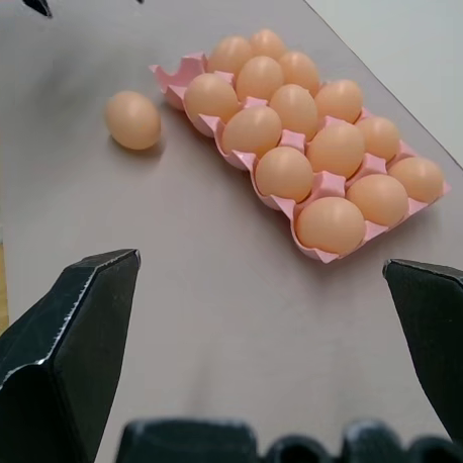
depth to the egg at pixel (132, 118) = 29 centimetres.
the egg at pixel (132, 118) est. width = 4 centimetres.
